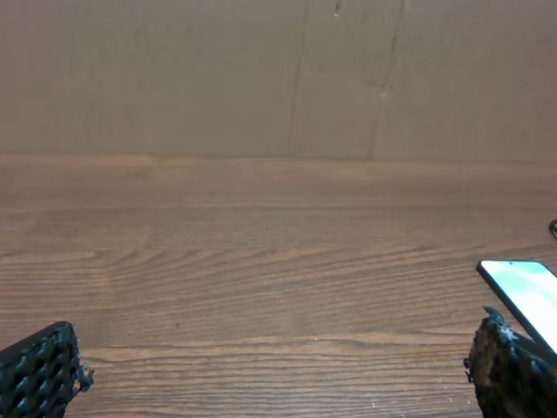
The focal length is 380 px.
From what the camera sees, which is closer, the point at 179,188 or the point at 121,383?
the point at 121,383

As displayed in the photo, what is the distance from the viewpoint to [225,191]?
1.693ft

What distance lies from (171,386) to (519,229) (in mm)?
471

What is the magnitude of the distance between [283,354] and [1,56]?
0.54 m

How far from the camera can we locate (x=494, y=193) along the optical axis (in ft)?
1.95

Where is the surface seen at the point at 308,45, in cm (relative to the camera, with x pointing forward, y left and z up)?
(56.0, -4.3, 24.1)

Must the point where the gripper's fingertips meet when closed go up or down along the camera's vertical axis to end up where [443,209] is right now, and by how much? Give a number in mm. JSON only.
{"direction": "up", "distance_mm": 33}

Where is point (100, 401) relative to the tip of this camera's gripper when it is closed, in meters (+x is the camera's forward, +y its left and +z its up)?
(0.151, 0.115, -0.095)

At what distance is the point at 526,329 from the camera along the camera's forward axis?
1.126 ft

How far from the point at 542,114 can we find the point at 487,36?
0.628 feet

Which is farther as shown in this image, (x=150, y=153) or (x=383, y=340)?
(x=150, y=153)

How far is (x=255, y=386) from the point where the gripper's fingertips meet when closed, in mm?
197

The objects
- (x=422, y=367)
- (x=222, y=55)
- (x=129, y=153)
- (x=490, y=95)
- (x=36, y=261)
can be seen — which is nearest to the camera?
(x=422, y=367)

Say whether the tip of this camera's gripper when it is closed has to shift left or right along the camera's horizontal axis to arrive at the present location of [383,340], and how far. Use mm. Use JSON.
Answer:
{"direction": "right", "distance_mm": 92}

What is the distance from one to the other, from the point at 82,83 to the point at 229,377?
469mm

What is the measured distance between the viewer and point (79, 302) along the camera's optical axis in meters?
0.32

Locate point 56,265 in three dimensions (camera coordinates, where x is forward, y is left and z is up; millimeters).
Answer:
(352, 214, -54)

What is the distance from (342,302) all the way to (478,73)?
1.610ft

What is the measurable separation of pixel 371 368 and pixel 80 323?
0.23 meters

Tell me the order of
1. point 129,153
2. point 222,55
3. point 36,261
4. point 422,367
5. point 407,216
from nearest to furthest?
1. point 422,367
2. point 36,261
3. point 407,216
4. point 222,55
5. point 129,153

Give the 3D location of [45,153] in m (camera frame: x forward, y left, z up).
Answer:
(0.565, 0.359, 0.085)

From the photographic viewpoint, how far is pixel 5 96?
520 millimetres

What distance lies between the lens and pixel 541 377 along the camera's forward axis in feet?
0.24

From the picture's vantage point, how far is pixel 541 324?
0.34 m

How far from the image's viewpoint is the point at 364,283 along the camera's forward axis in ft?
1.24

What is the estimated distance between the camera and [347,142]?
25.35 inches

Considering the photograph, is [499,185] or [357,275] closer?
[357,275]
